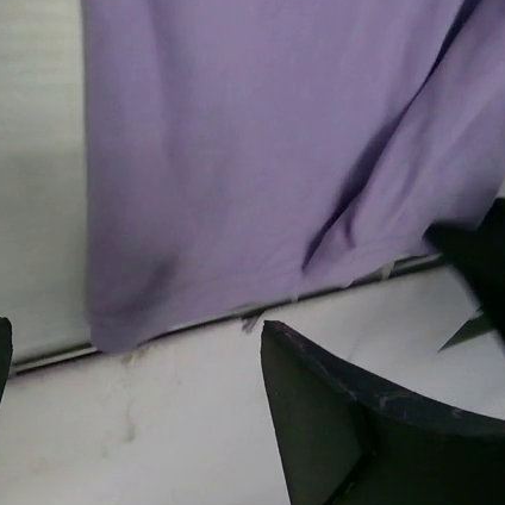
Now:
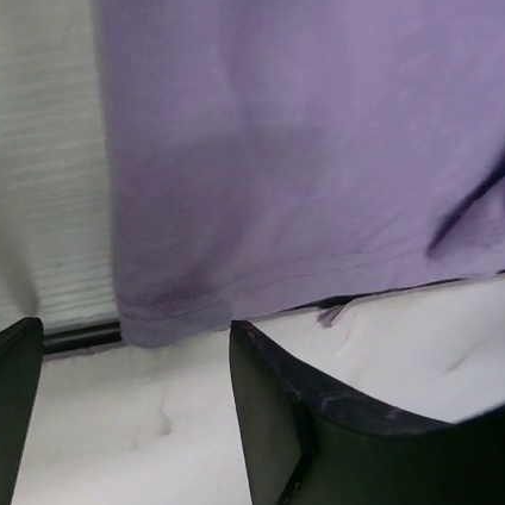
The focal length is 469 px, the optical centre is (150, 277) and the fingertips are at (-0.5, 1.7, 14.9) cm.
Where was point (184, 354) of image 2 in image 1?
[144, 362]
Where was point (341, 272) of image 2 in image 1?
[248, 285]
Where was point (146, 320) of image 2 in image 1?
[114, 328]
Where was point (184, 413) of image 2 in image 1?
[145, 420]
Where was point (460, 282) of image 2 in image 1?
[333, 291]
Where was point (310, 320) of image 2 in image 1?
[237, 329]
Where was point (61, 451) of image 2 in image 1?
[27, 466]
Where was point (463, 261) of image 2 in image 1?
[323, 273]
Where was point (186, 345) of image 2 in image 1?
[145, 352]
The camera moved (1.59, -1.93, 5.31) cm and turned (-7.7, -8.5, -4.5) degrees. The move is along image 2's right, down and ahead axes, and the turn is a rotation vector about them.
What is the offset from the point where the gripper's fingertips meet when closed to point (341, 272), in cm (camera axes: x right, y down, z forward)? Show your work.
Same point in image 1: (248, 285)
Lens distortion: small
Without the rotation = (248, 285) rotated by (7.7, 8.5, 4.5) degrees = (326, 232)
Shift in y = 232 - 272 = -40 px
Pixels from centre = 232 - 277 = -45 px
Depth = (focal length × move down - pixels from centre × move ahead) / shift = (469 × (-1.93) - (-45) × 5.31) / (-40) = (-905.17 - (-238.95)) / (-40) = -666.22 / (-40) = 16.7 cm
Right of the camera = (x - centre x) × depth / focal length = (341 - 150) × 16.7 / 469 = 6.8 cm
Down from the camera = (y - centre y) × depth / focal length = (272 - 277) × 16.7 / 469 = -0.2 cm
From the fingertips = (right, down, depth) - fingertips = (6.8, -0.2, 16.7) - (-0.5, 1.7, 14.9) = (7.3, -1.9, 1.8) cm
Would closing now pinch that exact spot? no
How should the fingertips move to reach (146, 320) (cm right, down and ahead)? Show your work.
Same point in image 1: (114, 328)
Lens distortion: small
Without the rotation = (114, 328) rotated by (7.7, 8.5, 4.5) degrees = (182, 264)
Shift in y = 264 - 320 = -56 px
Pixels from centre = 264 - 277 = -13 px
Depth = (focal length × move down - pixels from centre × move ahead) / shift = (469 × (-1.93) - (-13) × 5.31) / (-56) = (-905.17 - (-69.03)) / (-56) = -836.14 / (-56) = 14.9 cm
Right of the camera = (x - centre x) × depth / focal length = (146 - 150) × 14.9 / 469 = -0.1 cm
Down from the camera = (y - centre y) × depth / focal length = (320 - 277) × 14.9 / 469 = 1.4 cm
From the fingertips = (right, down, depth) - fingertips = (-0.1, 1.4, 14.9) - (-0.5, 1.7, 14.9) = (0.4, -0.3, 0.0) cm
Would closing now pinch that exact spot? yes
